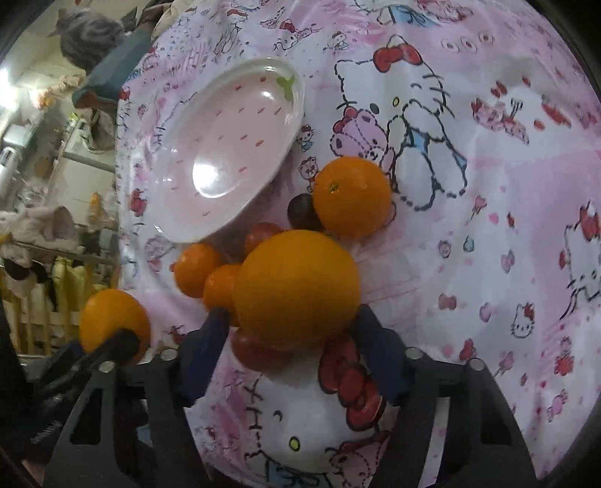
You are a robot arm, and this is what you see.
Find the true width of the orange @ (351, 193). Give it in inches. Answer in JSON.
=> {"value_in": 1.6}
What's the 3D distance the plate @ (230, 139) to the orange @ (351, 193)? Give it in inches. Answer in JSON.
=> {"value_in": 6.3}
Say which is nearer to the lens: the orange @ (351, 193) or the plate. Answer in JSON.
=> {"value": "orange"}
